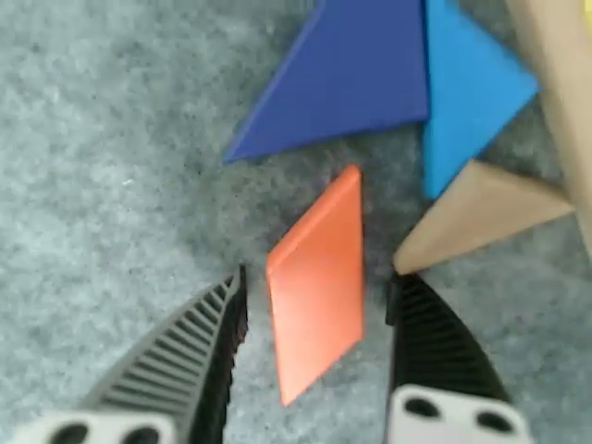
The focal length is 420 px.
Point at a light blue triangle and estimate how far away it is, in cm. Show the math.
Pixel: (479, 85)
Edge pixels: (431, 98), (527, 101)
Size in the image = sqrt((527 - 431)^2 + (101 - 98)^2) = 96 px
Actual size ≈ 2.0 cm
Distance = focal length * actual size / size in the image = 420 * 2.0 / 96 = 8.8 cm
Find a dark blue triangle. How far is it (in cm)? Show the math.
Pixel: (350, 78)
Edge pixels: (310, 18), (335, 135)
Size in the image = sqrt((335 - 310)^2 + (135 - 18)^2) = 120 px
Actual size ≈ 2.3 cm
Distance = focal length * actual size / size in the image = 420 * 2.3 / 120 = 8.0 cm
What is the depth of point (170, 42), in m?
0.09
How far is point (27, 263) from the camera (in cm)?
10.6
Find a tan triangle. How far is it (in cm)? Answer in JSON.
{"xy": [490, 203], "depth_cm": 9.4}
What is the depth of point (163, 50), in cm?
8.8
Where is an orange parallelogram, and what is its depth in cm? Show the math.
Pixel: (315, 267)
Edge pixels: (269, 286), (363, 284)
Size in the image = sqrt((363 - 269)^2 + (286 - 284)^2) = 94 px
Actual size ≈ 2.4 cm
Distance = focal length * actual size / size in the image = 420 * 2.4 / 94 = 10.7 cm
